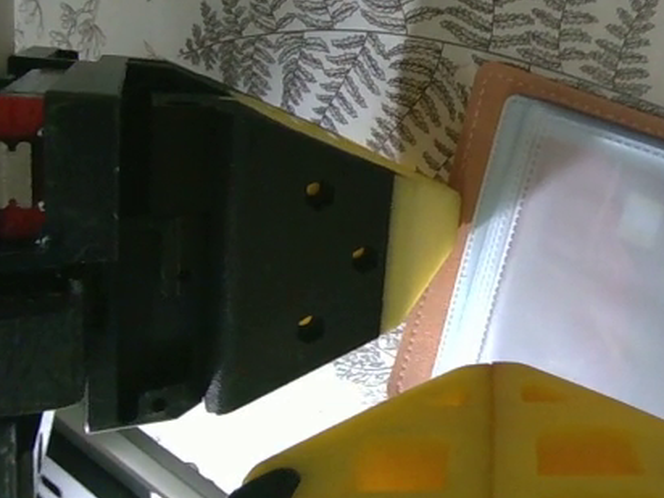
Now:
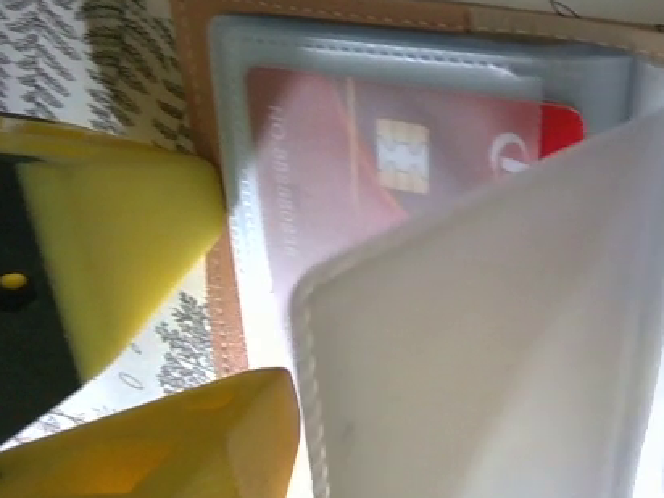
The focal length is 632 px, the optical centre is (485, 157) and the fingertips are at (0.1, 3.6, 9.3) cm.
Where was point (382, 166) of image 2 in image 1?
[623, 224]
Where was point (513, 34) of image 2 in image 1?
out of view
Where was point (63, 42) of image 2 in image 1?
[370, 80]
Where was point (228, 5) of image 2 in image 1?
[523, 89]
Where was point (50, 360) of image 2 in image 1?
[371, 312]
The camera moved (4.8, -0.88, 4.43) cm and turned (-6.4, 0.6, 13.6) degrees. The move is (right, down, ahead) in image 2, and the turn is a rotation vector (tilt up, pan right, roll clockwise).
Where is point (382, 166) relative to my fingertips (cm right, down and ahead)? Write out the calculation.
Match in image 1: (623, 224)
Lens distortion: small
Corrected for the turn = (623, 224) rotated by (6.4, -0.6, -13.6) degrees = (619, 120)
Parallax in x = 619 - 382 = 237 px
Pixels from centre = 619 - 485 = 134 px
Depth = (focal length * move right - pixels from centre * move ahead) / parallax = (632 * 4.8 - 134 * 4.43) / 237 = (3033.6 - 593.62) / 237 = 2439.98 / 237 = 10.3 cm
Right of the camera = (x - centre x) * depth / focal length = (382 - 485) * 10.3 / 632 = -1.7 cm
Down from the camera = (y - centre y) * depth / focal length = (166 - 157) * 10.3 / 632 = 0.1 cm
Offset = (right, down, depth) - fingertips = (-1.7, 0.1, 10.3) - (0.1, 3.6, 9.3) = (-1.8, -3.5, 1.0) cm
Would closing now pinch that exact spot? no
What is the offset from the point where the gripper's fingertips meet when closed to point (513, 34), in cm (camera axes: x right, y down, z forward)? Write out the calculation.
Match in image 1: out of view, so can't triangulate
Depth ≈ 9.3 cm
Right of the camera = (x - centre x) * depth / focal length = (513 - 485) * 9.3 / 632 = 0.4 cm
Down from the camera = (y - centre y) * depth / focal length = (34 - 157) * 9.3 / 632 = -1.8 cm
Offset = (right, down, depth) - fingertips = (0.4, -1.8, 9.3) - (0.1, 3.6, 9.3) = (0.3, -5.4, 0.0) cm
Would closing now pinch that exact spot? no
